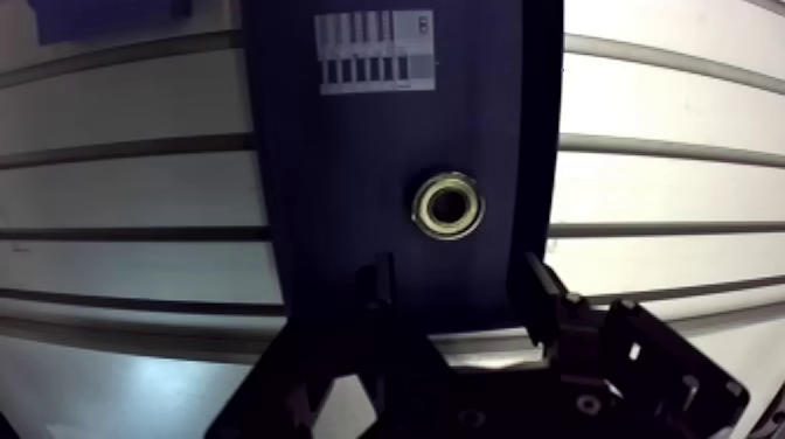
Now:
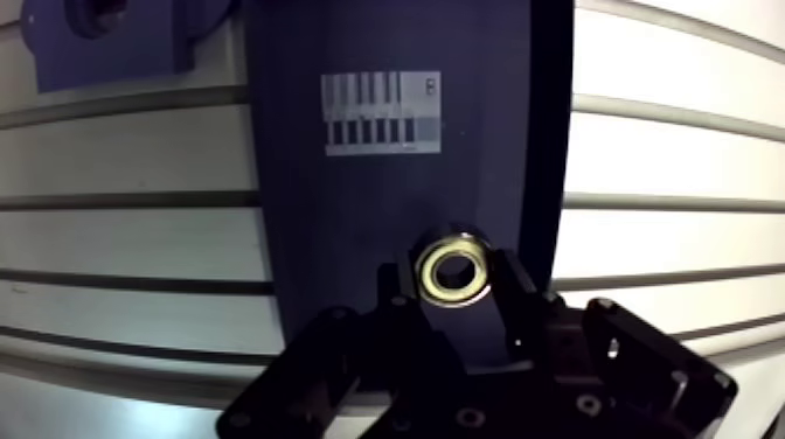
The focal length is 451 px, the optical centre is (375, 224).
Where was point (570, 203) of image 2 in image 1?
[566, 146]
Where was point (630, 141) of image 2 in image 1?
[626, 85]
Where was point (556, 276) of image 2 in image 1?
[555, 220]
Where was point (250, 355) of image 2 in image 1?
[248, 305]
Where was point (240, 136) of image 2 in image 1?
[236, 79]
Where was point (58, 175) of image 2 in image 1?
[58, 129]
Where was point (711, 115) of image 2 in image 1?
[709, 63]
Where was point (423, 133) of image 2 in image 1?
[417, 71]
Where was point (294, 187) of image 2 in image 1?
[290, 127]
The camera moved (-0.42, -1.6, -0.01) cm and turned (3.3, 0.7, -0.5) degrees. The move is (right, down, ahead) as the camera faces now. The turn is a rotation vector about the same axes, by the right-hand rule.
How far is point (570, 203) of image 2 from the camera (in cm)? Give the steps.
In image 1: (566, 146)
Lens distortion: too large to triangulate
Estimated depth ~ 21.5 cm
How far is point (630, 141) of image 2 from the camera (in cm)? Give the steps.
In image 1: (626, 85)
Lens distortion: too large to triangulate
Estimated depth ~ 19.9 cm
